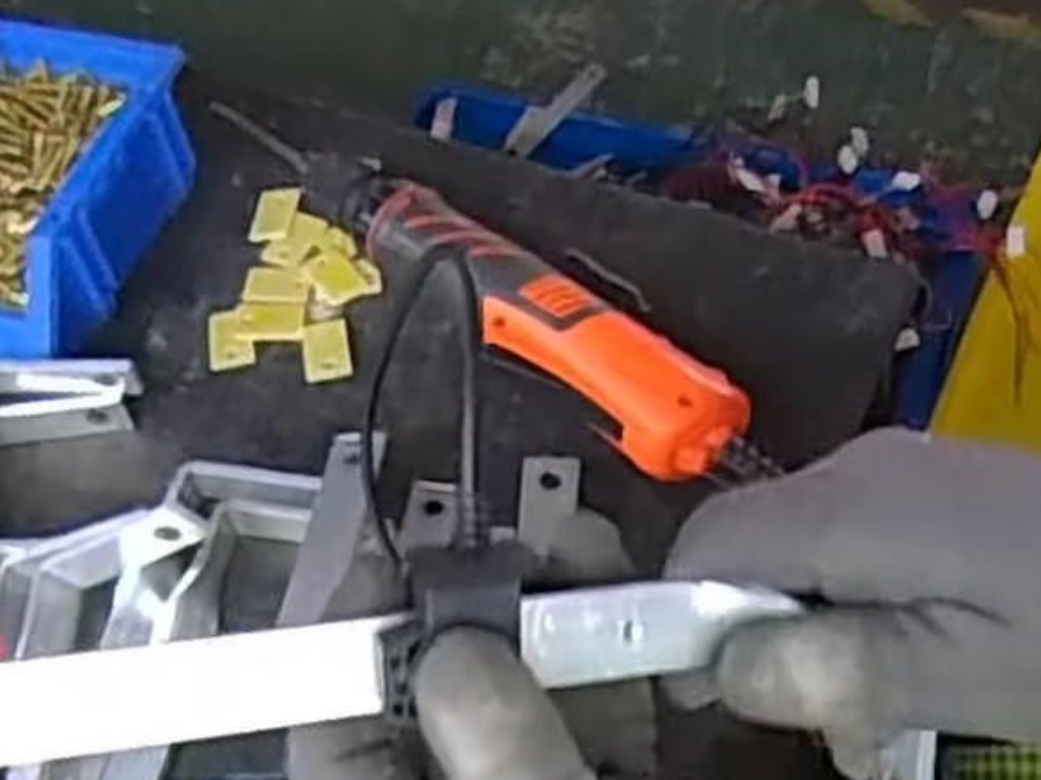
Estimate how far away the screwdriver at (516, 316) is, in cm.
58.9
